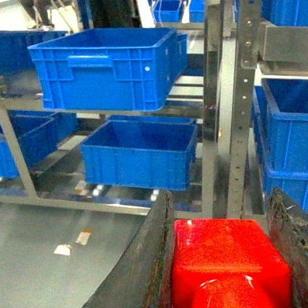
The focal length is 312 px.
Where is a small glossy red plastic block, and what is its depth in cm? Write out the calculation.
Location: (226, 265)
Opposite edges: (172, 266), (289, 266)
Size in the image = 289 - 172 = 117 px
Real size: about 2.9 cm
Depth = focal length * real size / size in the image = 312 * 2.9 / 117 = 7.7 cm
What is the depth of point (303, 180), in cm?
86.6
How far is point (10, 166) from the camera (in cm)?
125.8
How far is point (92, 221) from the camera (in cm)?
143.2
